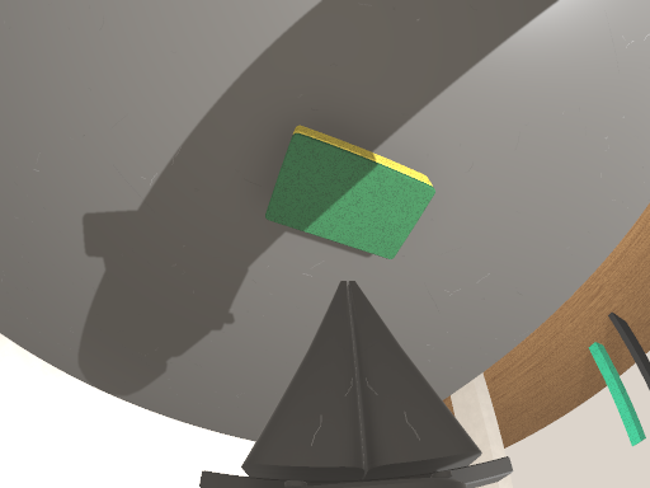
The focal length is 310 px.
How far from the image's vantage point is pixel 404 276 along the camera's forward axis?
11.83 inches

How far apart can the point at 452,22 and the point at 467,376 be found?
1.545ft

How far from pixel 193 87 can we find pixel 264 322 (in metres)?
0.255

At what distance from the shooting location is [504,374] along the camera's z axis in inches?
78.97

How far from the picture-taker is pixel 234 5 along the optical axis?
161mm

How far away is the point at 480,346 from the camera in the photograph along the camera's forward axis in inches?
14.94

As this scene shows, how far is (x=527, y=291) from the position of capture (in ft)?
1.036

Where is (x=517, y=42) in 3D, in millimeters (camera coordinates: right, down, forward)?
(140, -147, 165)

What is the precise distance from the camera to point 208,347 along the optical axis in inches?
15.18

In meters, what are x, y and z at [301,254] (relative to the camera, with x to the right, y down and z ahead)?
(-0.021, 0.010, 0.286)

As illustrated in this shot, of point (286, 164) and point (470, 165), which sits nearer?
point (286, 164)

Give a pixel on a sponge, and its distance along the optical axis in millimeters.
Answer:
(347, 193), 220 millimeters

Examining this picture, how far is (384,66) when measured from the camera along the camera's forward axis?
187 millimetres

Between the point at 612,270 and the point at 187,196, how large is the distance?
221.5cm

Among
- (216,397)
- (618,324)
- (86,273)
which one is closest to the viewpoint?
(86,273)

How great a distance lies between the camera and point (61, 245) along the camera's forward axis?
286 millimetres

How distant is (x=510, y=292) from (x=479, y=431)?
1343 millimetres

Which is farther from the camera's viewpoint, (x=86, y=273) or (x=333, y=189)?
(x=86, y=273)
